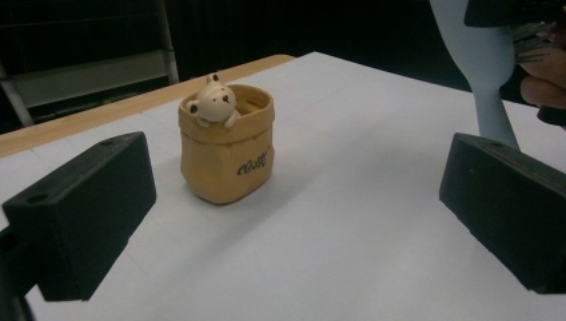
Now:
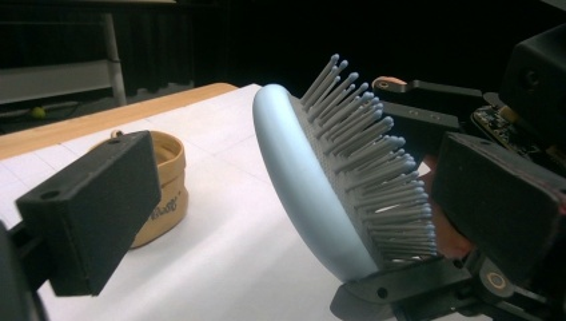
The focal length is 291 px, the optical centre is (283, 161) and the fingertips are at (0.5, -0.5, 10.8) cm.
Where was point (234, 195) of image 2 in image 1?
[318, 156]
